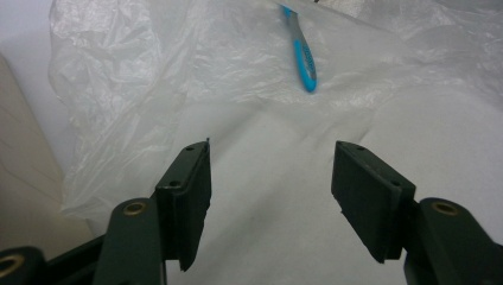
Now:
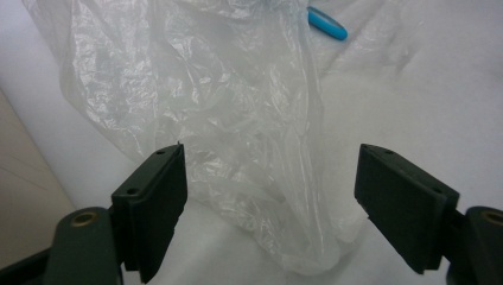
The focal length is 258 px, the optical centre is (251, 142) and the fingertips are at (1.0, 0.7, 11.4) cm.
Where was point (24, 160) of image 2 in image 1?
[41, 169]
